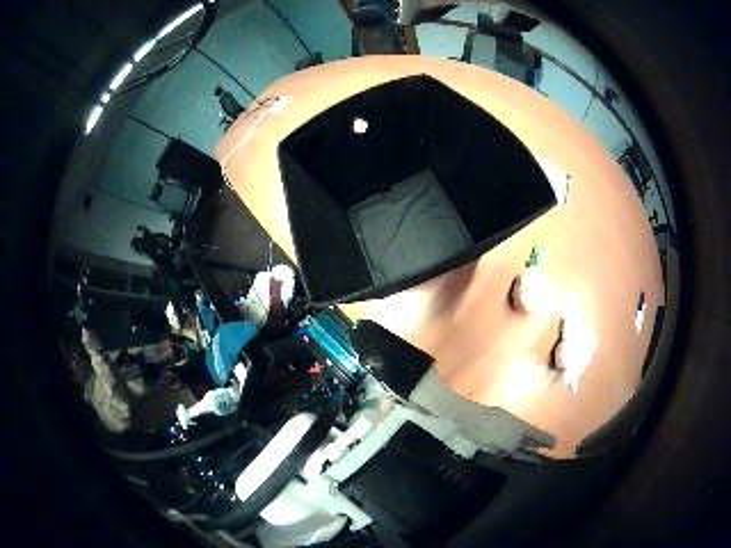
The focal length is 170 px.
<question>What's the straight distance from the black box at (412, 183) over to the spot at (410, 300)?</question>
<answer>Around 311 millimetres</answer>
<question>Estimate how far from the lens the spot at (492, 325) is.</question>
<answer>Around 326 millimetres</answer>
<question>How far is it from the spot at (464, 336) over to the spot at (458, 311)?</question>
<answer>Around 63 millimetres</answer>
<question>If you measured straight from the spot at (314, 247) to the spot at (446, 208) with a ruler, what would you get?</question>
<answer>Around 349 millimetres</answer>
<question>Say the depth of the black box at (412, 183).</question>
<answer>Around 429 millimetres</answer>
